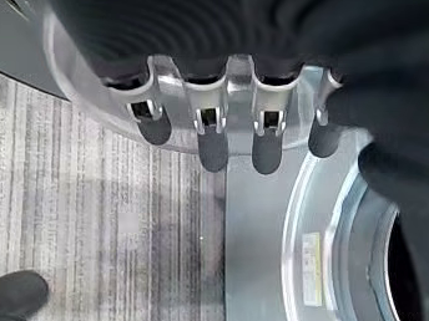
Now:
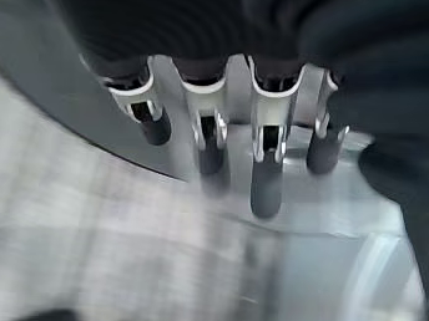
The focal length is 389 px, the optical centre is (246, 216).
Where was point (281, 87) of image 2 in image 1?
on the gripper
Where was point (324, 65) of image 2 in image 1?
on the gripper
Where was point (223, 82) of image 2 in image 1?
on the gripper
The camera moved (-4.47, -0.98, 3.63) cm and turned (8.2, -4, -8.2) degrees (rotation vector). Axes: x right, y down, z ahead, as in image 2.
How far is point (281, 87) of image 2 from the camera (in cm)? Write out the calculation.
Match in image 1: it moves with the camera, so can't triangulate
Estimated depth ≈ 13.0 cm
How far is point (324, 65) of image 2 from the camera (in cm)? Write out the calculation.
Match in image 1: it moves with the camera, so can't triangulate
Estimated depth ≈ 7.5 cm
